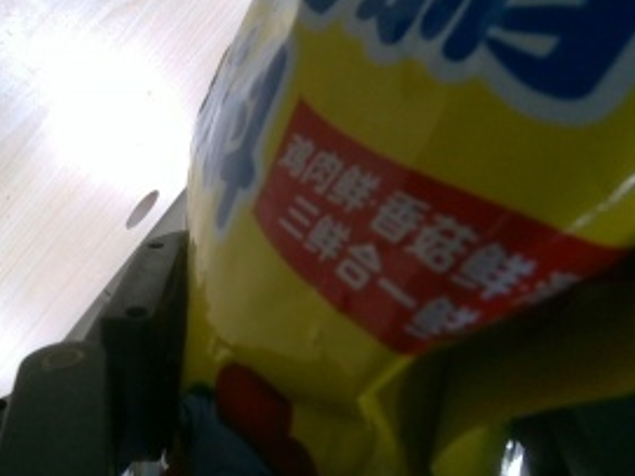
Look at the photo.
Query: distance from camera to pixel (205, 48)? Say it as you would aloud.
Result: Fifteen inches.
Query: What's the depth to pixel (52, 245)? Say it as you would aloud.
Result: Fifteen inches.
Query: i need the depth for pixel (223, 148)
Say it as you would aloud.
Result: Three inches.
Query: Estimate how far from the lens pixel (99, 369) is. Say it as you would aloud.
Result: Three inches.
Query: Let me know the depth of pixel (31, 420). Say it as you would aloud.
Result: Two inches.
